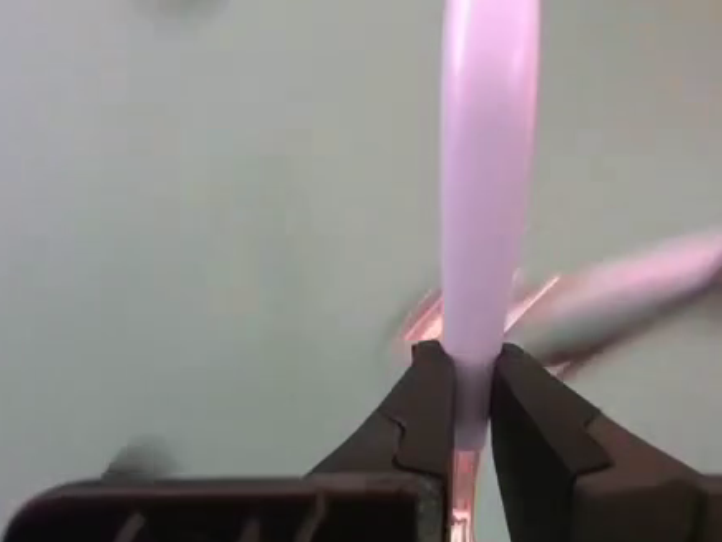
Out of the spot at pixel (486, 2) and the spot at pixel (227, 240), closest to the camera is the spot at pixel (486, 2).
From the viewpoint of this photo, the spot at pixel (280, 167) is 7.8 inches away.
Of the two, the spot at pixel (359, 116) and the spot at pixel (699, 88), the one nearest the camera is the spot at pixel (359, 116).
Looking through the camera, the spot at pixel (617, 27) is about 9.6 inches away.
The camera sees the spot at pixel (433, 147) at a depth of 8.4 inches.
